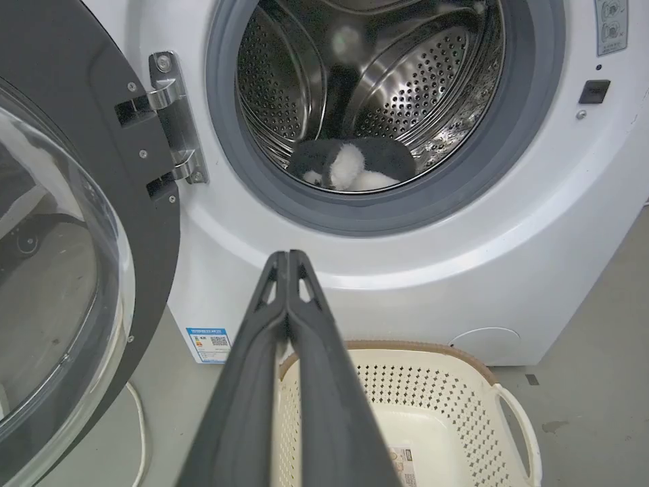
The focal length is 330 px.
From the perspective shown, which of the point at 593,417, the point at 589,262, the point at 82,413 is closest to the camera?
the point at 82,413

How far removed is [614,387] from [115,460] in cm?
92.6

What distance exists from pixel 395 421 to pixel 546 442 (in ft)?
0.833

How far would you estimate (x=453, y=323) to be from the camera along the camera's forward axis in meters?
0.554

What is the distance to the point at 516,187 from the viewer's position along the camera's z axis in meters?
0.434

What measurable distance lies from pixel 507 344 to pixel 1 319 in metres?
0.708

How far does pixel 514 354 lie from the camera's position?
61.4cm

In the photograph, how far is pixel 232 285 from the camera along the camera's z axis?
0.507m

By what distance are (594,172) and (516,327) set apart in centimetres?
27.0

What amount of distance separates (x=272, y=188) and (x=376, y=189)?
17.2 centimetres

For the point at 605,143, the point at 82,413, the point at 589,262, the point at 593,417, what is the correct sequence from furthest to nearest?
the point at 593,417 > the point at 589,262 > the point at 605,143 > the point at 82,413

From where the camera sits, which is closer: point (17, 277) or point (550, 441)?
point (17, 277)

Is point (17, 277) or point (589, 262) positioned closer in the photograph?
point (17, 277)

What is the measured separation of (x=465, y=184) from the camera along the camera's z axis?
433 millimetres

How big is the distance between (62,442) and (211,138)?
345 millimetres

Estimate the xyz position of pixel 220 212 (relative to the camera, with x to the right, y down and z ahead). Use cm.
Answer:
(-14.5, -4.5, 45.2)

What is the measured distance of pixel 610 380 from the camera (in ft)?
2.135

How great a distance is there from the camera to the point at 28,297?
0.282 metres

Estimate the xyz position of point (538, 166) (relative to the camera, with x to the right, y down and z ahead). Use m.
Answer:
(0.253, -0.091, 0.418)

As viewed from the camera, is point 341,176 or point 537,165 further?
point 341,176

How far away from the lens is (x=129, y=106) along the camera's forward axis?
0.305 metres

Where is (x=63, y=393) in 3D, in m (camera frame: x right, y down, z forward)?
(-0.249, 0.144, 0.280)

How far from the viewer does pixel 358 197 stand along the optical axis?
51.1cm
